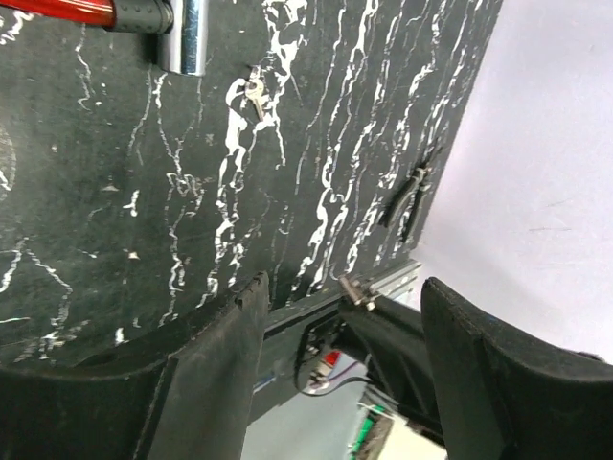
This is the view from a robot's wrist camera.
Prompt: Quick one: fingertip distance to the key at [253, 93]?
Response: ~7.3 inches

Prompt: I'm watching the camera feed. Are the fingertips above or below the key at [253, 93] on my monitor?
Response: below

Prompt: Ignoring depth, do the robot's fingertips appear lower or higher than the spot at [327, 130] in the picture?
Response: lower

